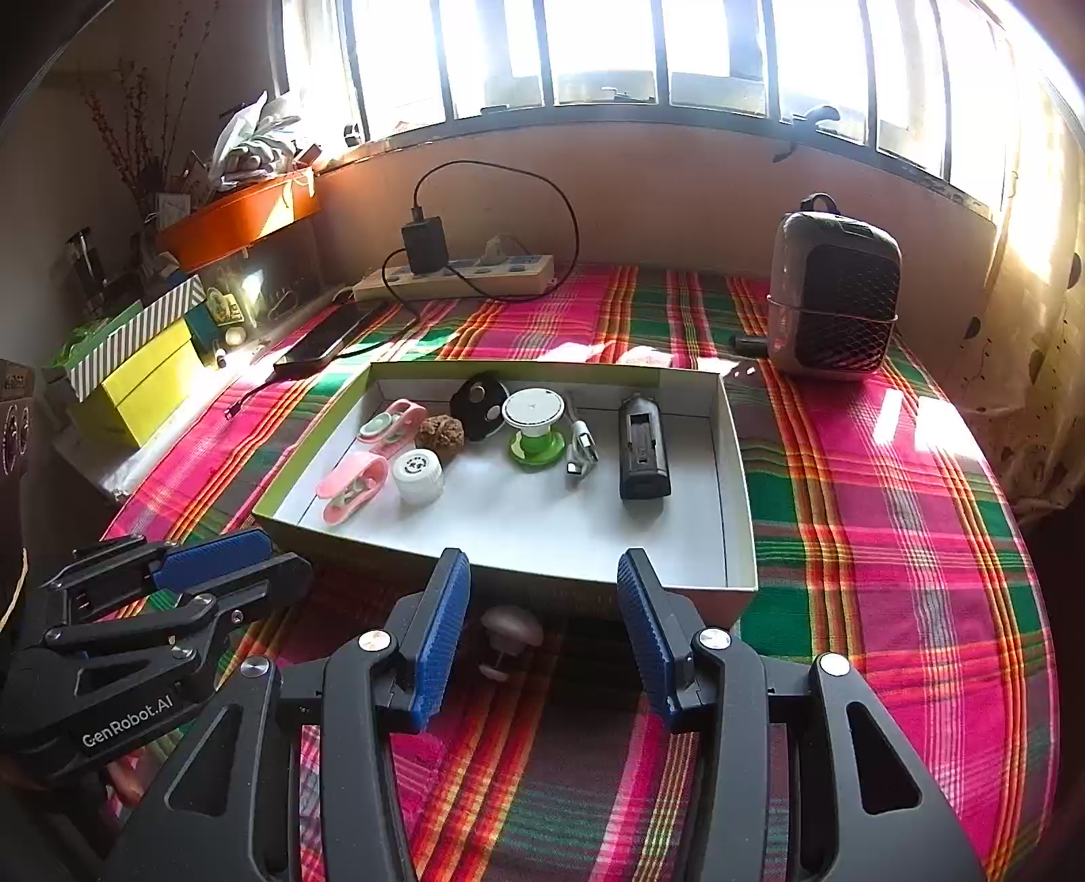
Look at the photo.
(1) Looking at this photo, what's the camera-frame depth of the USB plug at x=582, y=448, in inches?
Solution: It's roughly 8.8 in from the lens.
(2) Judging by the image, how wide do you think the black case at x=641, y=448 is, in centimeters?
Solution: Something like 2.4 cm.
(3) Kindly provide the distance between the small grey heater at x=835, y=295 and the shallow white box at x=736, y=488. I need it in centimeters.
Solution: Around 17.9 cm, point to point.
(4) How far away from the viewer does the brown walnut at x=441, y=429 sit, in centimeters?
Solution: I'd say 23.3 cm.
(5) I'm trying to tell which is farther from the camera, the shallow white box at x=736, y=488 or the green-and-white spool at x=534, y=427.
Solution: The green-and-white spool sits farther back.
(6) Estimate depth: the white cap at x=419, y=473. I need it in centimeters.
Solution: Maybe 21.4 cm.
